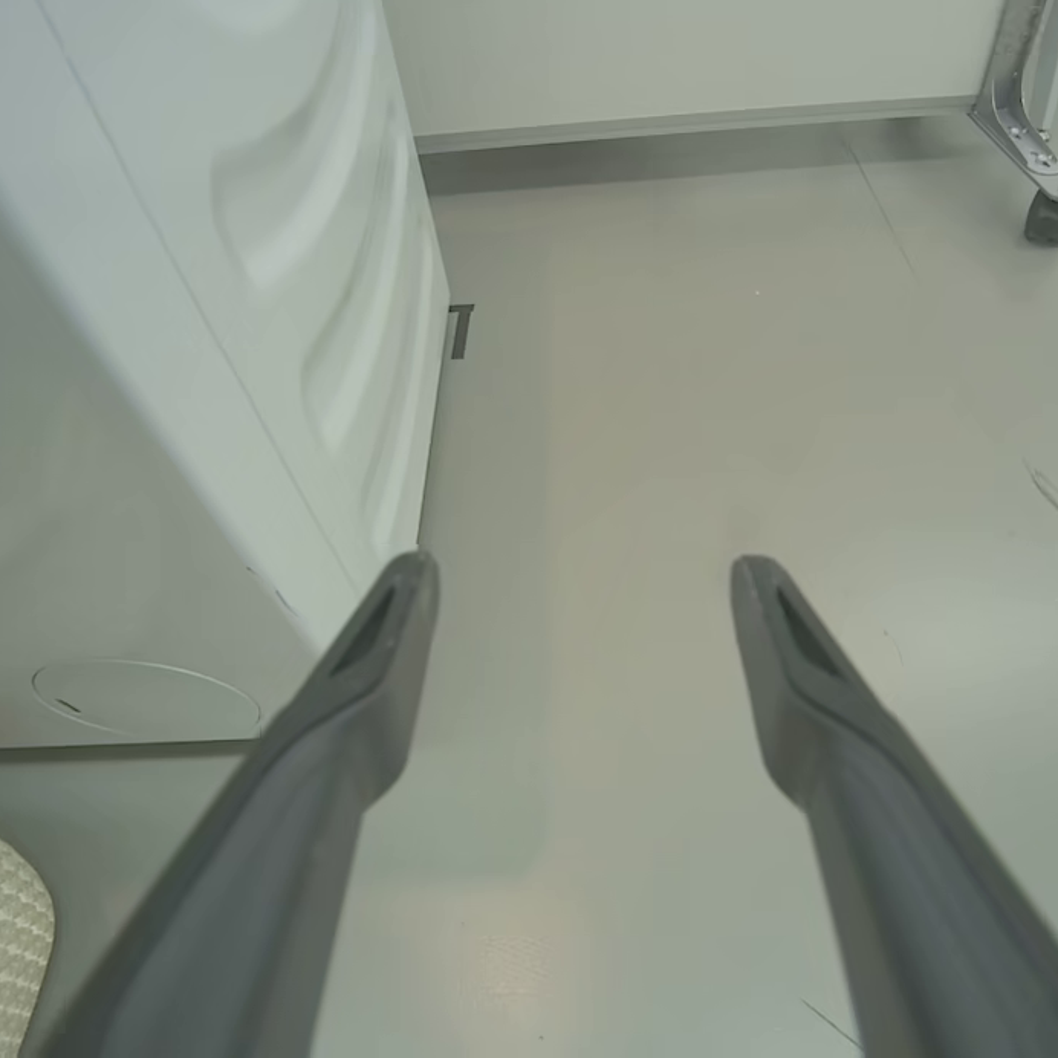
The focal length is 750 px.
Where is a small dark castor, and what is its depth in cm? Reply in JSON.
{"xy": [1051, 220], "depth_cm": 73.9}
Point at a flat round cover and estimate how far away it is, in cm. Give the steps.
Pixel: (147, 697)
Edges: (37, 701), (256, 701)
Size in the image = 256 − 37 = 219 px
Actual size ≈ 11.8 cm
Distance = focal length × actual size / size in the image = 750 × 11.8 / 219 = 40.4 cm
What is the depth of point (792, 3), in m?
0.74
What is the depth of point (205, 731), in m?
0.43
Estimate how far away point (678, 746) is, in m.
0.45
